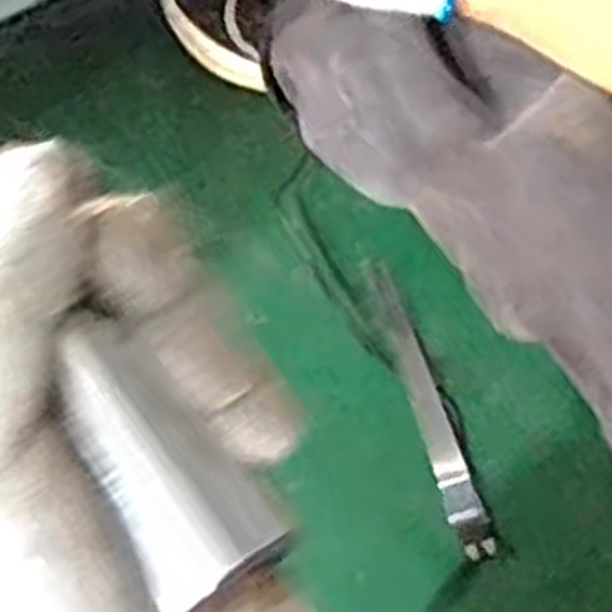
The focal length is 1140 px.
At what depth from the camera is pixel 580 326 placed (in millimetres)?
513

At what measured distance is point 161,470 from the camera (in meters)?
0.248

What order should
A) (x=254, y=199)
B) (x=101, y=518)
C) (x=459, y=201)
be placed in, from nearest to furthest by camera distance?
1. (x=101, y=518)
2. (x=459, y=201)
3. (x=254, y=199)

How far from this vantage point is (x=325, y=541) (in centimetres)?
80.1

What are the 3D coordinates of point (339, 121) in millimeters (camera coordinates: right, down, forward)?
(21, -115, 703)

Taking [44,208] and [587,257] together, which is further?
[587,257]

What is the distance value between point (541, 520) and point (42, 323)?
2.038 feet

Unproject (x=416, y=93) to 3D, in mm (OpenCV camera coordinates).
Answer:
(61, -117, 621)

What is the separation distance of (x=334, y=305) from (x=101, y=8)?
0.311m

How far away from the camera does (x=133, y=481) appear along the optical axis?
0.245 meters

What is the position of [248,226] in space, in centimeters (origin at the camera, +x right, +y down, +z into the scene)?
(-4.6, -6.4, 91.5)

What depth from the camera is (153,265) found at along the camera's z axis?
25.6 cm

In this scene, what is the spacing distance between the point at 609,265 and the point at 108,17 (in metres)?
0.570

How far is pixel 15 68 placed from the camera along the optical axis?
0.916 m

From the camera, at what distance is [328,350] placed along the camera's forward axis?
858 millimetres

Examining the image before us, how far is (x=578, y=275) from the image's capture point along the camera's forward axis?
1.660 feet

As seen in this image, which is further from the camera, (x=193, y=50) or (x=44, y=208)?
(x=193, y=50)

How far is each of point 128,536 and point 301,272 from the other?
2.126 ft

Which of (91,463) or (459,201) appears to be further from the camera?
(459,201)

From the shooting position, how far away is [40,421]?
23.6 cm

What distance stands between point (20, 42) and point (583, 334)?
0.584 meters

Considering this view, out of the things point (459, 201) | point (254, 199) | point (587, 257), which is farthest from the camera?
point (254, 199)

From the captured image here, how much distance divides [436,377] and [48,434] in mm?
628
